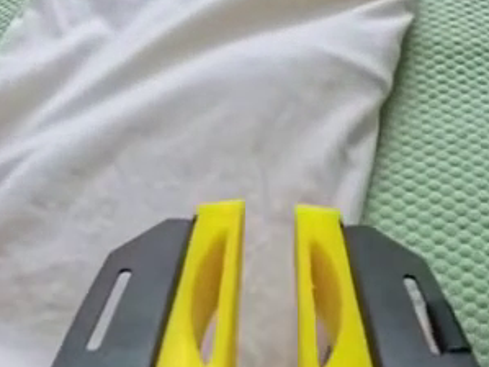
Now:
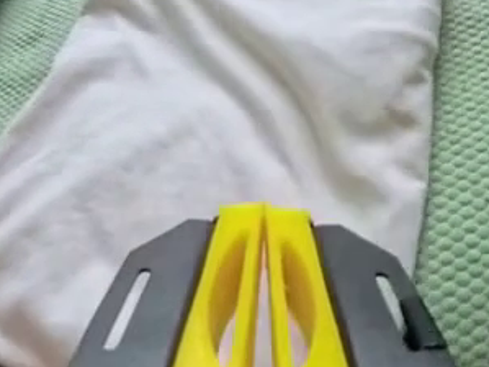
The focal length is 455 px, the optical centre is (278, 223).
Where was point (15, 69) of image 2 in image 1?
out of view
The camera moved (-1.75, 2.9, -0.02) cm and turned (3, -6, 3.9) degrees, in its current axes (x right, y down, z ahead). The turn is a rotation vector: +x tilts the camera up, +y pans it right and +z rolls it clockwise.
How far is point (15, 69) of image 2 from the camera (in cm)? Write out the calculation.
Same point in image 1: out of view, so can't triangulate
Depth ≈ 38.2 cm
